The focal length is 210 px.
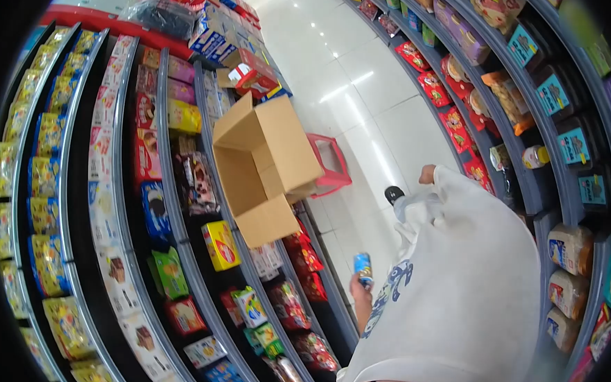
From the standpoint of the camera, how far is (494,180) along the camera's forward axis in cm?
67.1

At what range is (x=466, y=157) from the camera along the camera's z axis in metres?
0.967

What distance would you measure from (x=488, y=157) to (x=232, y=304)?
138.8cm

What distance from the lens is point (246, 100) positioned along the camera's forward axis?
919 millimetres

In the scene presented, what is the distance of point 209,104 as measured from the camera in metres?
1.236

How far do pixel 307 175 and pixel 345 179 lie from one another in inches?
26.04

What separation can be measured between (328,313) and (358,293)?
38.83 inches

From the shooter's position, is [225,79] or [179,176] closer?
[179,176]

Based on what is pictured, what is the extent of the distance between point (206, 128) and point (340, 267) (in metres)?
1.291

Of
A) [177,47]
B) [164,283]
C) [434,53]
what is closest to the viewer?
[164,283]

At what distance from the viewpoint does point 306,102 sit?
1603 mm

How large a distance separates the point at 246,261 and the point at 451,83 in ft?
4.142

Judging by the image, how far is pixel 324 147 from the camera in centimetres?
152.6

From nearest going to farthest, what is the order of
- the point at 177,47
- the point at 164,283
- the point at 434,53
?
the point at 164,283
the point at 434,53
the point at 177,47

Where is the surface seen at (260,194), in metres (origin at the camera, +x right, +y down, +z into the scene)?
(-0.251, 0.020, 1.172)

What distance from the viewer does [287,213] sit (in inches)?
30.80

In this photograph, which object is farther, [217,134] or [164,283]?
[217,134]

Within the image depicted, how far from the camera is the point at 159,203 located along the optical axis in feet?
2.363

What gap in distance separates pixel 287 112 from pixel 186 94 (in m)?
0.777

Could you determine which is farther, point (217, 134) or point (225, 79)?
point (225, 79)

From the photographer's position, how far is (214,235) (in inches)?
33.89

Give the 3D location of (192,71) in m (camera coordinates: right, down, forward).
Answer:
(-0.807, -0.835, 1.179)

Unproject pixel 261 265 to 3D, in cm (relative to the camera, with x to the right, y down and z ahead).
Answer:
(-22.8, 37.5, 102.7)
